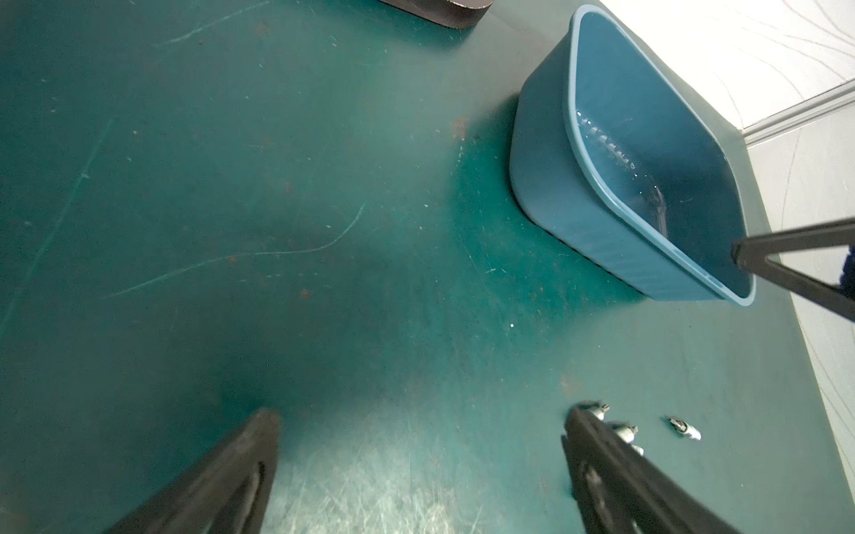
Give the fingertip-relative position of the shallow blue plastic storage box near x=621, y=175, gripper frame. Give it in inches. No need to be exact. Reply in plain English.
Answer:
The hand-frame displacement from the fingertips to the shallow blue plastic storage box near x=621, y=175 is 8 inches to the right, 1 inch up and 9 inches forward.
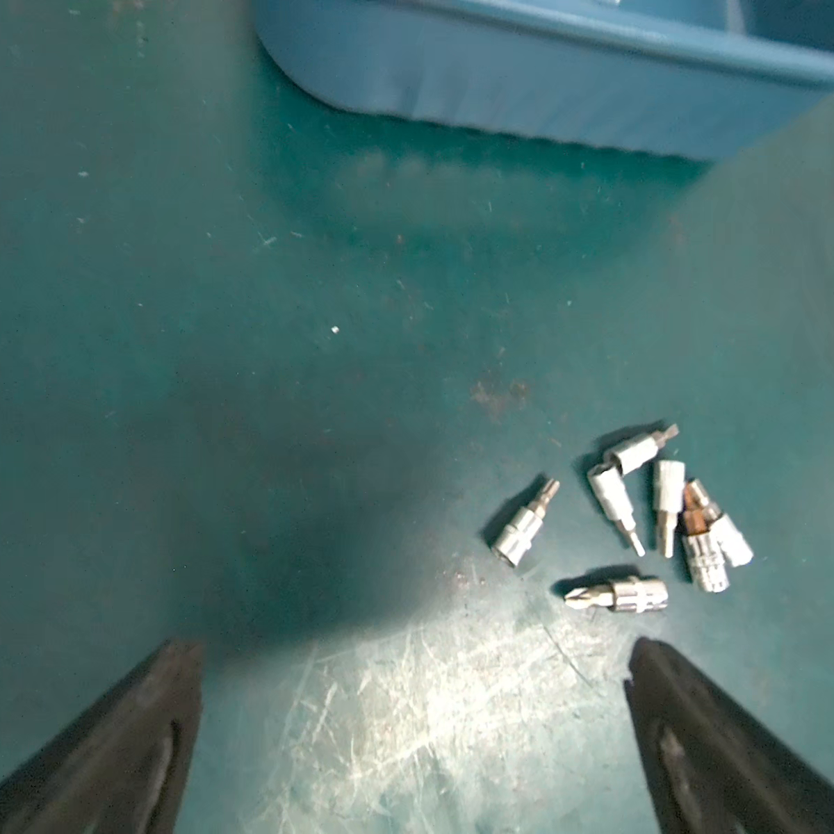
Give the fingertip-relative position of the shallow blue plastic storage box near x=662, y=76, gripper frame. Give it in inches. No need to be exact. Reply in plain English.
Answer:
The hand-frame displacement from the fingertips to the shallow blue plastic storage box near x=662, y=76 is 3 inches to the right, 4 inches up and 4 inches forward.
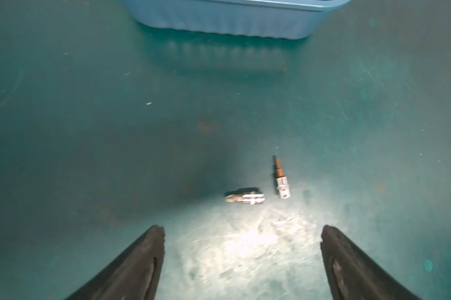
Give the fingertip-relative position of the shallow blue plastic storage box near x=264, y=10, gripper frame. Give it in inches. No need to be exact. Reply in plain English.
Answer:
The hand-frame displacement from the fingertips to the shallow blue plastic storage box near x=264, y=10 is 1 inch to the right, 4 inches up and 5 inches forward.
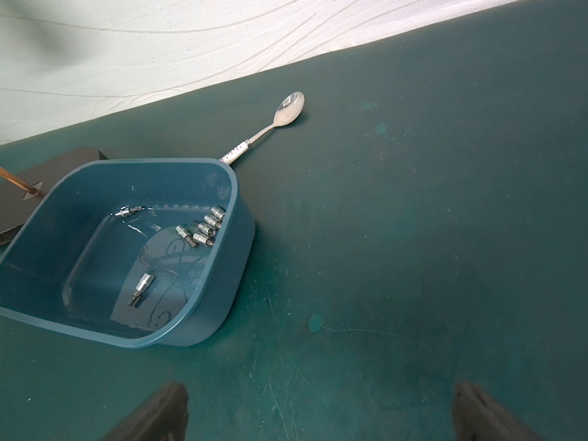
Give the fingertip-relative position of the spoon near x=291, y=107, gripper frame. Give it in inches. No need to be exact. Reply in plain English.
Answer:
The hand-frame displacement from the fingertips to the spoon near x=291, y=107 is 1 inch to the left, 3 inches up and 14 inches forward.
